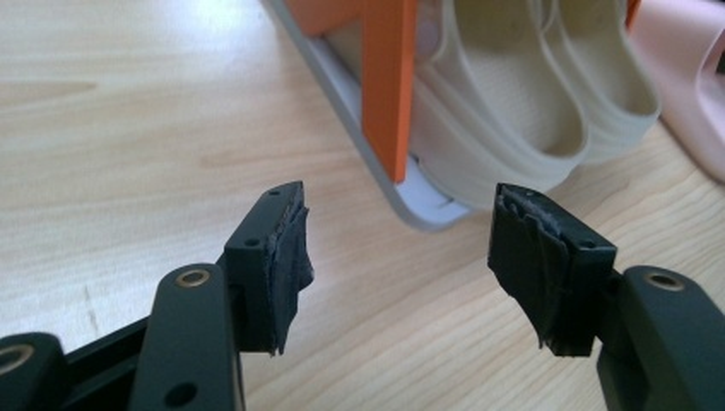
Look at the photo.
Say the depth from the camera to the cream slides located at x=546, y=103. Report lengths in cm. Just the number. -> 21.4
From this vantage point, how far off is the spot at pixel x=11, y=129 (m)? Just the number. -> 0.157
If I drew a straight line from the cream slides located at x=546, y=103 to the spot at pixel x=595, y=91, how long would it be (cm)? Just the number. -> 3.1
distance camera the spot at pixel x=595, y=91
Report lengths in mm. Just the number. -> 216
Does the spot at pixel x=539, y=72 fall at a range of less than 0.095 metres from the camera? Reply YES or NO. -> NO
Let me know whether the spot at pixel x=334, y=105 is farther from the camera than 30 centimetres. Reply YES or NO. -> NO
